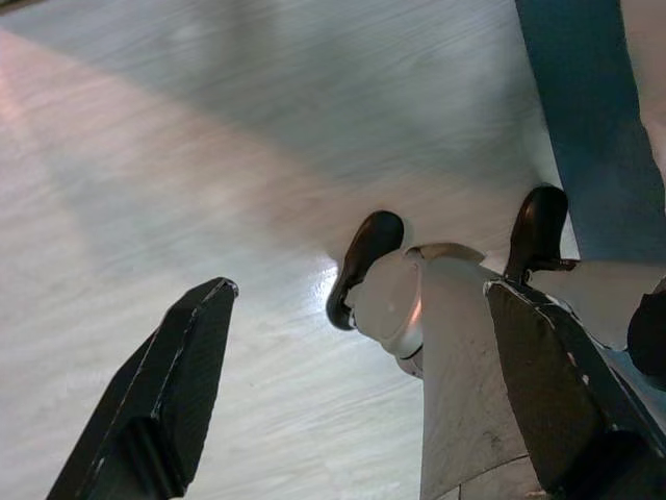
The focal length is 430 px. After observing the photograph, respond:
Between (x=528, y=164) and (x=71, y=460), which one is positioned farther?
(x=528, y=164)

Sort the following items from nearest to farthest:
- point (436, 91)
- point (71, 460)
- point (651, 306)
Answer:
point (71, 460), point (651, 306), point (436, 91)

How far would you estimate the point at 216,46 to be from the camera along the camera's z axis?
60.6 centimetres

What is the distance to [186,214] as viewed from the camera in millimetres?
642

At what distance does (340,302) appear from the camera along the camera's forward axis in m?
0.654

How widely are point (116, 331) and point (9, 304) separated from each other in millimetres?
171

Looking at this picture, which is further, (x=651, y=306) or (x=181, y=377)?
(x=651, y=306)

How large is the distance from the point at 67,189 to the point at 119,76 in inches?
7.40

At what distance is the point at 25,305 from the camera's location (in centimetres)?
66.0

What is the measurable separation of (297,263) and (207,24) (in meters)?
0.370

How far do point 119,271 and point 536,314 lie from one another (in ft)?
2.249

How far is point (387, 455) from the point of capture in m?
0.733

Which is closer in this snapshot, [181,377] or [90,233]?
[181,377]

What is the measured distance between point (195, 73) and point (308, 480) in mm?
693

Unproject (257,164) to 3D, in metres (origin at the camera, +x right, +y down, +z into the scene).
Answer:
(-0.121, -0.126, 0.634)

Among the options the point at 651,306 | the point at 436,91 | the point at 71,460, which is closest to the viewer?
the point at 71,460

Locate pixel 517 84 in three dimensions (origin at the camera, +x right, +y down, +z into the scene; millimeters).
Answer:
(262, -237, 610)

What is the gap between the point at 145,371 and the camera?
7.2 centimetres

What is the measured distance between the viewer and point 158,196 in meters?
0.639

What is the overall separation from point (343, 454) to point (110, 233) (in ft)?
1.743

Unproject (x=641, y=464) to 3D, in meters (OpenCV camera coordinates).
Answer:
(0.048, 0.034, 0.065)

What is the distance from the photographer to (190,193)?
0.637m

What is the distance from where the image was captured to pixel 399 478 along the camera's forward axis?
0.742 m
